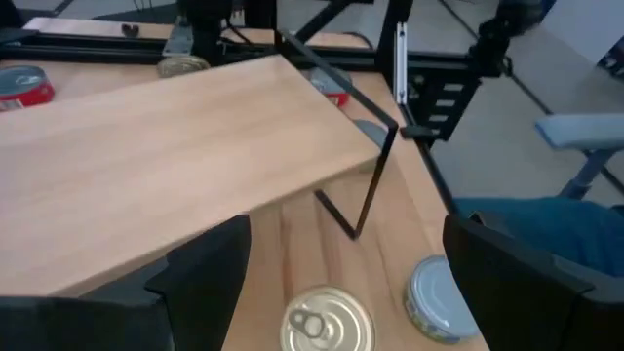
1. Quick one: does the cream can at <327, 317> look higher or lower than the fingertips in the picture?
lower
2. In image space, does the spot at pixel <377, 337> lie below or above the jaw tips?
below
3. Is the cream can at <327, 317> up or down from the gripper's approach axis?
down
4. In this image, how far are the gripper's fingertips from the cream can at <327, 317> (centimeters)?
roughly 20.7 centimeters
